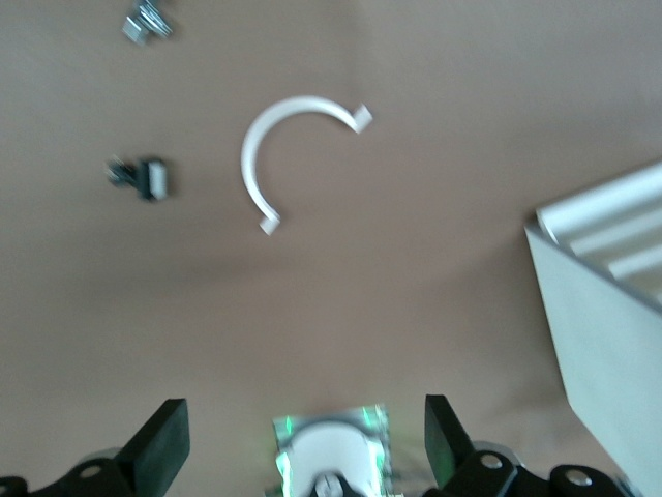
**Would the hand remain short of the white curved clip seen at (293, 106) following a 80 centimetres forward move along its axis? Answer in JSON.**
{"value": false}

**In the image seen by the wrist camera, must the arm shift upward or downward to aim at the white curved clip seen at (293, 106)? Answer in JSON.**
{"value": "up"}

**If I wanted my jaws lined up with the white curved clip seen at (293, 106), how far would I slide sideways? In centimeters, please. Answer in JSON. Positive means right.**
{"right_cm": -3.9}

